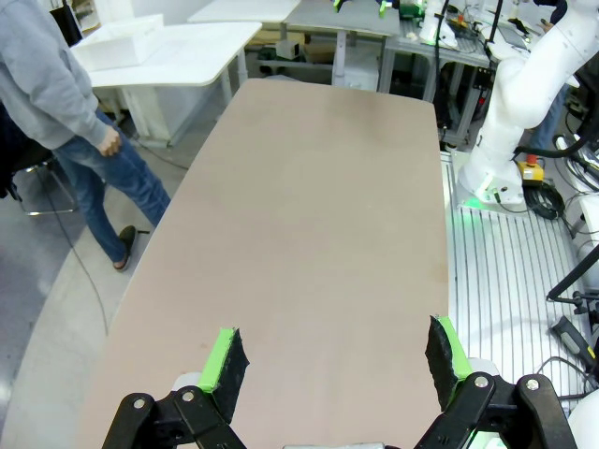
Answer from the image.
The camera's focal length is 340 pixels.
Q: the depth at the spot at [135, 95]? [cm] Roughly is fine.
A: 198 centimeters
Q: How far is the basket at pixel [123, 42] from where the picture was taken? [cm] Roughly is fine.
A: 111 centimeters
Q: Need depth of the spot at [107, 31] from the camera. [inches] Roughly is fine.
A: 48 inches
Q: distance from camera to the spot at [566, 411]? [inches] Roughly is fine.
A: 21 inches
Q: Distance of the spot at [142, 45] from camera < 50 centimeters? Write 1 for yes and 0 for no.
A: 0
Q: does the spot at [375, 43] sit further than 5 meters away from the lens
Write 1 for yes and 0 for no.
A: 0
